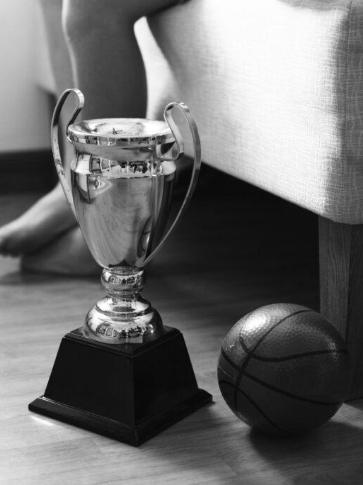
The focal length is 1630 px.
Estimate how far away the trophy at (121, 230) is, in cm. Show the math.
Endpoints: (170, 102), (143, 443)
True size ≈ 37.2 cm
Size in the image = sqrt((170 - 143)^2 + (443 - 102)^2) = 342 px
Distance from the camera = focal length * true size / size in the image = 1630 * 37.2 / 342 = 177.3 cm
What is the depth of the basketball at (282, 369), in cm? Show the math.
Endpoints: (216, 368), (348, 368)
True size ≈ 13.8 cm
Size in the image = 348 - 216 = 132 px
Distance from the camera = focal length * true size / size in the image = 1630 * 13.8 / 132 = 170.4 cm
